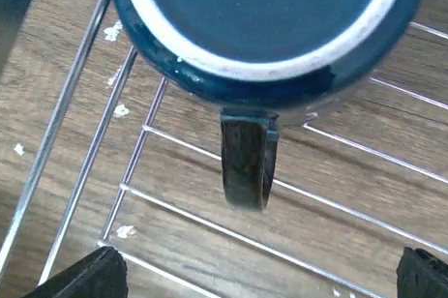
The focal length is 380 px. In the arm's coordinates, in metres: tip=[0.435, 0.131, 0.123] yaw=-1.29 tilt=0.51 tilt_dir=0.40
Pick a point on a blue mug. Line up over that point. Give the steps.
Blue mug: at (264, 6)
Where the gripper would land: (274, 213)
Error right in the picture ~ 0.001 m
Error up in the picture ~ 0.064 m
Picture right, in the arm's axes = (cos(yaw), sin(yaw)) = (cos(-1.29), sin(-1.29)) = (0.277, -0.961)
Picture up, in the arm's axes = (-sin(yaw), cos(yaw)) = (0.961, 0.277)
Move = error right * picture right + error up * picture up = 0.001 * (0.277, -0.961) + 0.064 * (0.961, 0.277) = (0.062, 0.017) m
Goal = tip + move = (0.435, 0.131) + (0.062, 0.017) = (0.497, 0.148) m
Distance to move = sqrt(0.062**2 + 0.017**2) = 0.064 m
Lined up before moving (within 0.02 m)? 0.064 >= 0.02, so no
